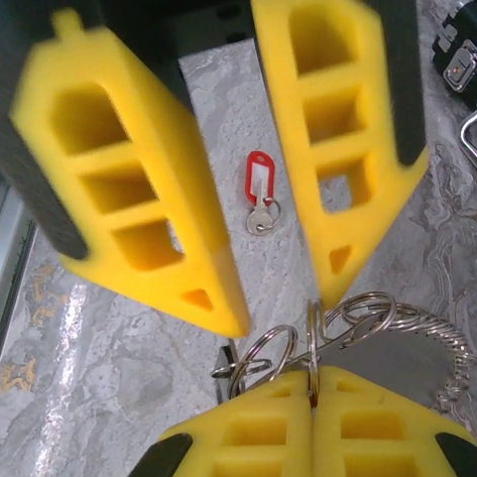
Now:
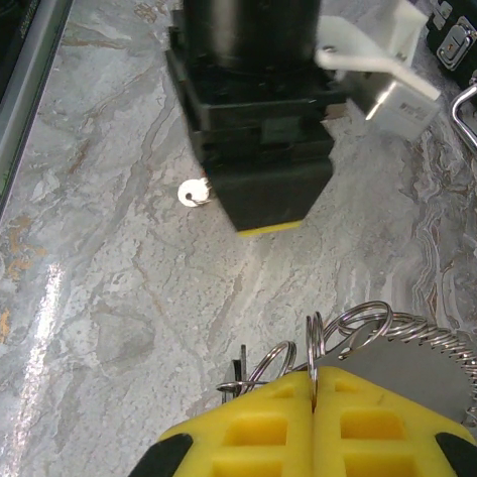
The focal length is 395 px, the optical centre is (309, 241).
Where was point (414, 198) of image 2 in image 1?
[425, 225]
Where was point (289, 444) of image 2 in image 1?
on the gripper
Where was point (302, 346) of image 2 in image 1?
hidden
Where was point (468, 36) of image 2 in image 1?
[474, 59]
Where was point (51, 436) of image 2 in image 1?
out of view
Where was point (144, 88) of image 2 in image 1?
hidden
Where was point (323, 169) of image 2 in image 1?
moved
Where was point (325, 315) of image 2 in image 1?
hidden
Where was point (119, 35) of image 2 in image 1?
hidden
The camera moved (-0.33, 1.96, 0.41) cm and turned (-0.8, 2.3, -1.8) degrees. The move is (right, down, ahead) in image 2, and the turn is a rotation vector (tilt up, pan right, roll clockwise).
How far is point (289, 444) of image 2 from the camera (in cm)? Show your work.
Match in image 1: it moves with the camera, so can't triangulate
Depth ≈ 6.2 cm
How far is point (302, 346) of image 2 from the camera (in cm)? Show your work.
Match in image 1: hidden, so can't triangulate
Depth ≈ 22.5 cm
